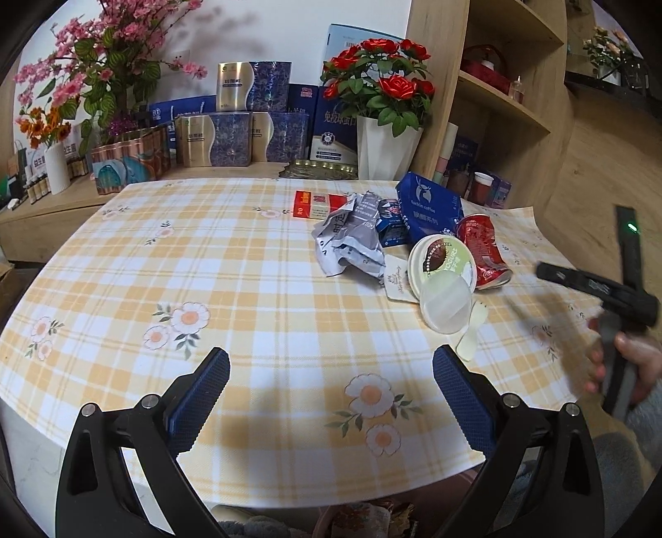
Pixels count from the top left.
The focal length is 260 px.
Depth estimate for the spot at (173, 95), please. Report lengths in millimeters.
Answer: 628
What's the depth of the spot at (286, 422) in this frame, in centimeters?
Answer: 15.5
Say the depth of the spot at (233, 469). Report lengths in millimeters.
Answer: 120
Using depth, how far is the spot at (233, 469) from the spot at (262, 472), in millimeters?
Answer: 19
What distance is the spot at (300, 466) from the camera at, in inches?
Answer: 5.1
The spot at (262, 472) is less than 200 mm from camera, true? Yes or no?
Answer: yes
